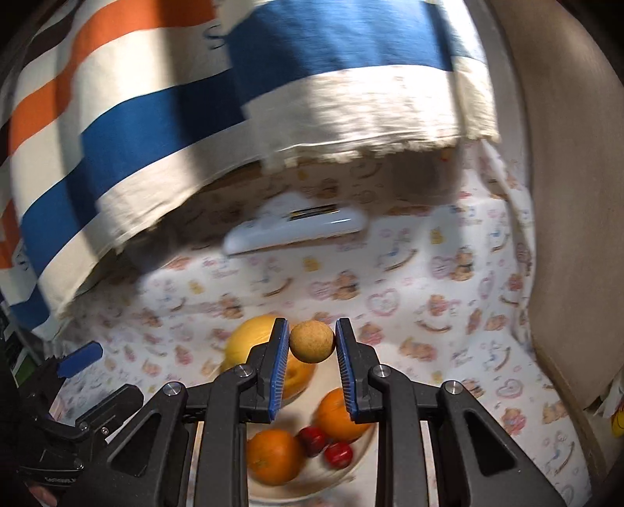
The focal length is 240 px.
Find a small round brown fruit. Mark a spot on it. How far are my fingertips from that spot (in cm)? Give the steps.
Where the fingertips would meet: at (314, 329), depth ≈ 12.9 cm
Small round brown fruit: at (312, 342), depth ≈ 11.5 cm
Ahead = object depth - fingertip depth = 11.5 - 12.9 = -1.4 cm
Right of the fingertips ≈ -0.1 cm
Down from the fingertips ≈ 0.3 cm
Total distance = √(ahead² + right² + down²) = √((-1.4)² + (-0.1)² + 0.3²) = 1.4 cm
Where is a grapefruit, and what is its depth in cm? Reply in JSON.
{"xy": [249, 339], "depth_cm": 19.7}
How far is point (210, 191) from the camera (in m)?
0.330
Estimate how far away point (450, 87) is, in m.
0.109
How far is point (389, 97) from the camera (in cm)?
11.1
